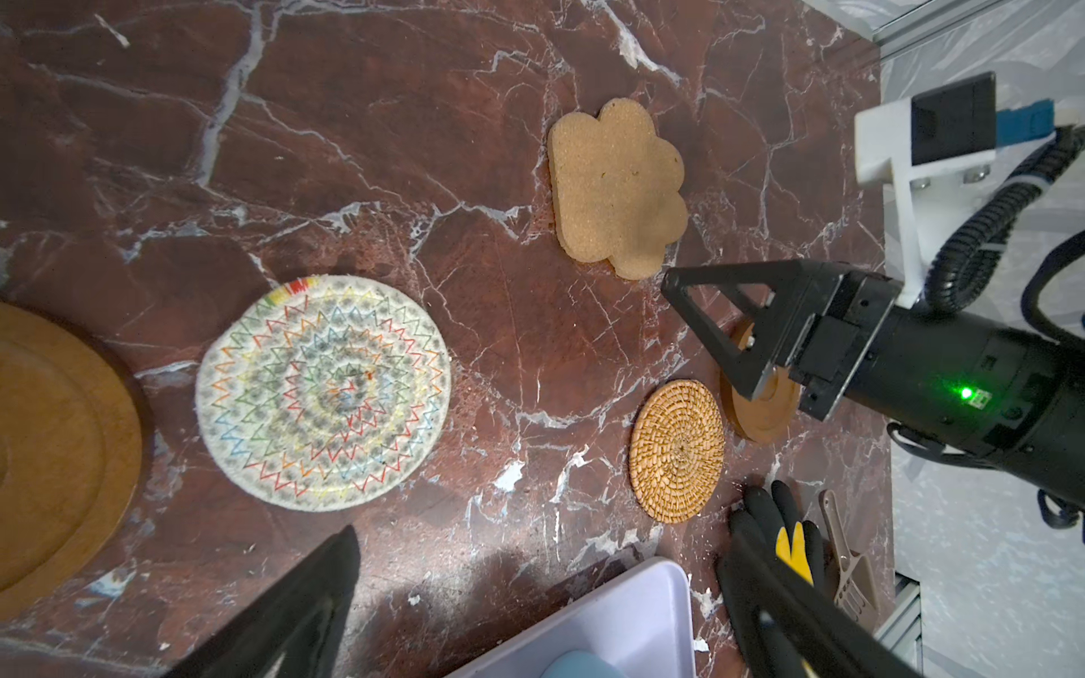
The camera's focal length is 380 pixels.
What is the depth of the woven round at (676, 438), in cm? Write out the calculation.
Physical size ≈ 10.5 cm
Edges: (676, 381), (676, 522)
Size in pixels = 522 - 381 = 141 px
Distance = focal length × physical size / size in pixels = 380 × 10.5 / 141 = 28.3 cm
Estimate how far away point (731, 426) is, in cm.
34.4
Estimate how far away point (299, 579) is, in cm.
7.5
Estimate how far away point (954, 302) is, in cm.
16.6
